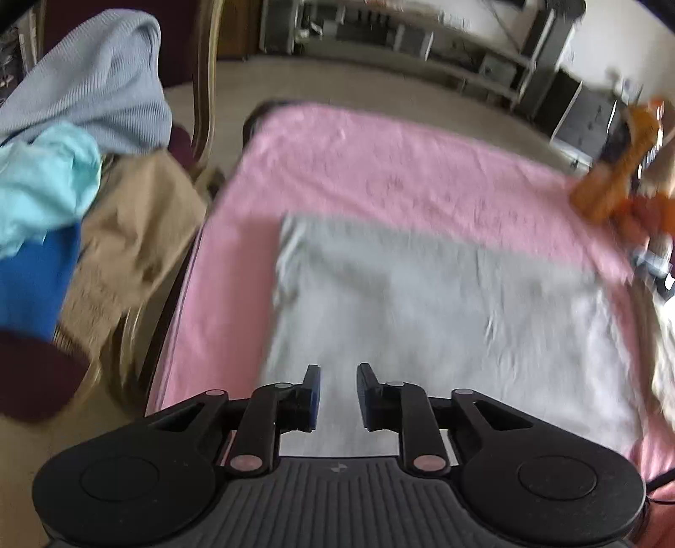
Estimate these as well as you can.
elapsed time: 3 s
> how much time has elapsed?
3 s
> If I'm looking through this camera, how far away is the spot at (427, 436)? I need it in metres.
0.064
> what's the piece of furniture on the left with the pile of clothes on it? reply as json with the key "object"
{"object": "chair"}
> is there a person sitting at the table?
no, nobody's there
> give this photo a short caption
gripper facing a cloth-covered table
